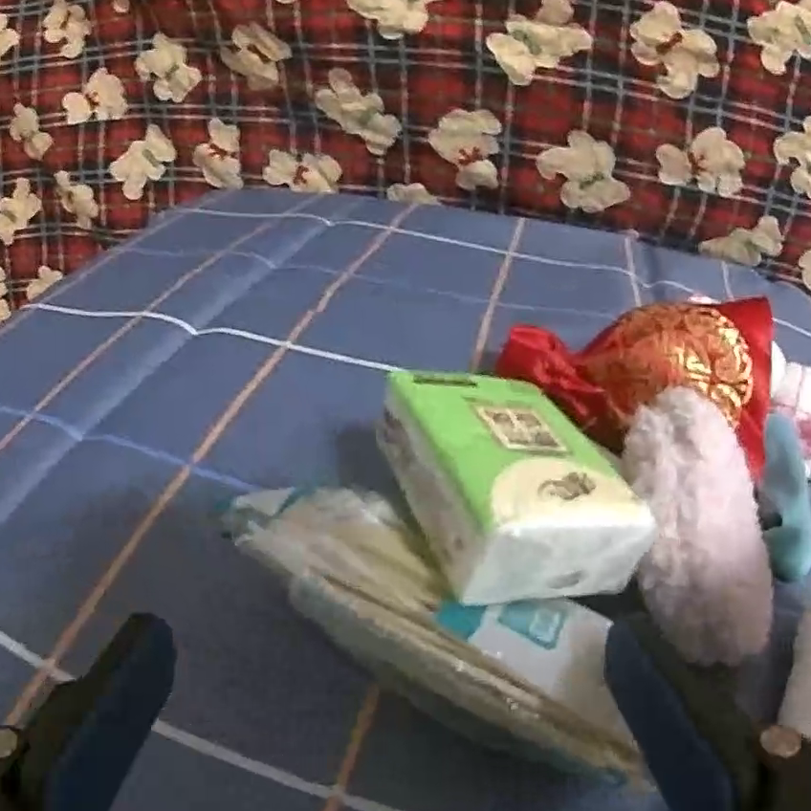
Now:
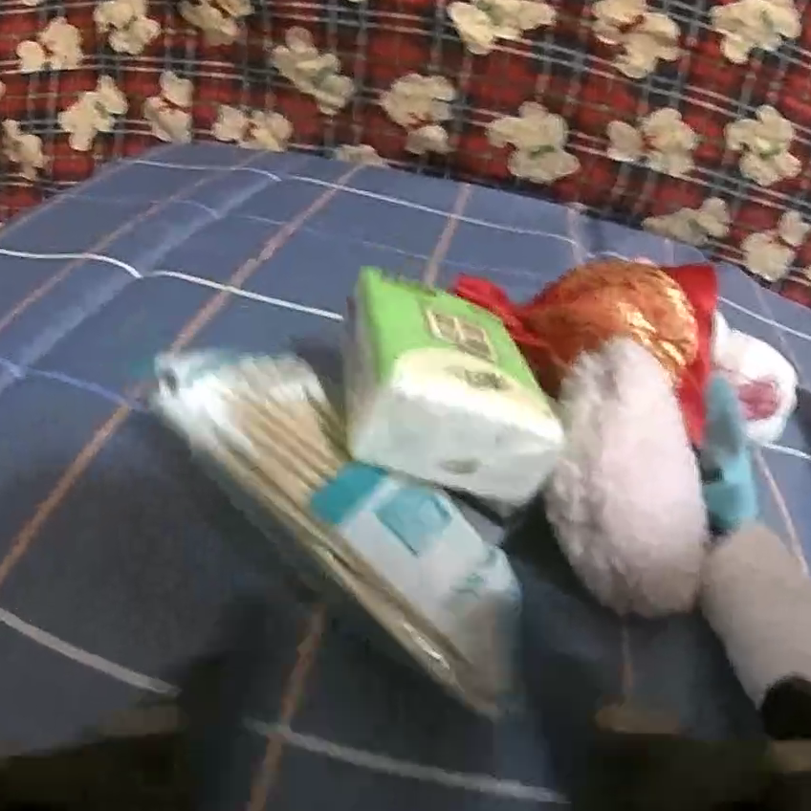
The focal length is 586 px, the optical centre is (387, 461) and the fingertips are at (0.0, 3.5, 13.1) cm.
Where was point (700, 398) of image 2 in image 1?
[759, 440]
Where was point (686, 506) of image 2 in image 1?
[760, 556]
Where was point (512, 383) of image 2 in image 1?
[592, 477]
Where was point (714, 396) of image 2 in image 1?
[773, 436]
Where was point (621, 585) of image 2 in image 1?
[713, 639]
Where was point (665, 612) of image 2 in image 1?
[746, 657]
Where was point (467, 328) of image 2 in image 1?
[523, 419]
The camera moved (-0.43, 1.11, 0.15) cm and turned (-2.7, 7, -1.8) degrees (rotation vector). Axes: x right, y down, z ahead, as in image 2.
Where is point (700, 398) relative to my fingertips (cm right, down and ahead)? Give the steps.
Same point in image 1: (759, 440)
Lens distortion: too large to triangulate
Estimated depth ≈ 20.5 cm
Right of the camera ≈ 12.3 cm
Down from the camera ≈ -2.5 cm
Offset = (right, down, depth) - fingertips = (12.3, -2.5, 20.5) - (0.0, 3.5, 13.1) = (12.3, -6.0, 7.4) cm
Between the fingers? no
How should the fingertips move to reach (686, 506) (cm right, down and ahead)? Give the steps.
Same point in image 1: (760, 556)
Lens distortion: too large to triangulate
Estimated depth ≈ 14.1 cm
Right of the camera ≈ 7.9 cm
Down from the camera ≈ 1.2 cm
Offset = (right, down, depth) - fingertips = (7.9, 1.2, 14.1) - (0.0, 3.5, 13.1) = (7.9, -2.3, 1.0) cm
Between the fingers? no
